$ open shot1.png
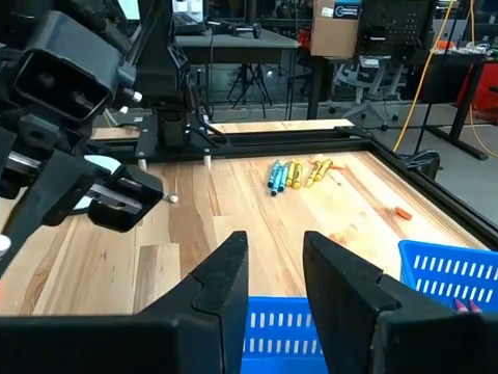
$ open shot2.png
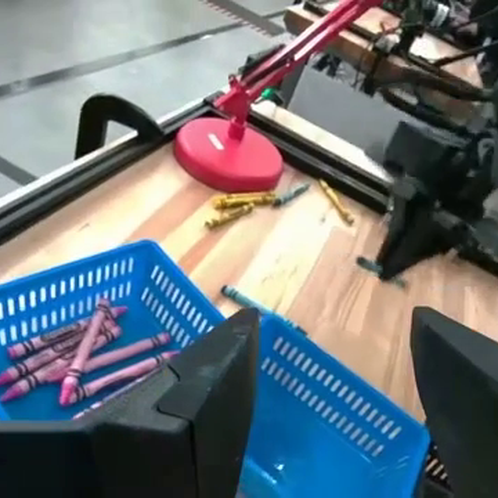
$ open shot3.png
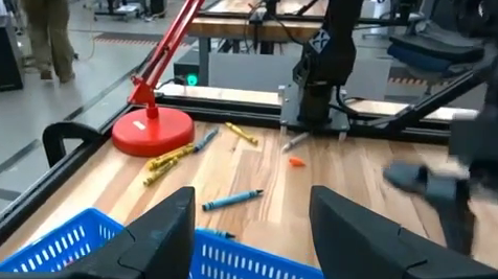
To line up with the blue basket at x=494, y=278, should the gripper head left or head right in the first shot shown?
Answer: Right.
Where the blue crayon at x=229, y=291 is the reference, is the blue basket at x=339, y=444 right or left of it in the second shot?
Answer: Right.
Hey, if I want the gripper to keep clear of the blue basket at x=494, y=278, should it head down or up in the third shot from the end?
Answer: Up.
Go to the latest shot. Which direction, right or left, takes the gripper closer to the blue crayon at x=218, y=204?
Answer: Left.
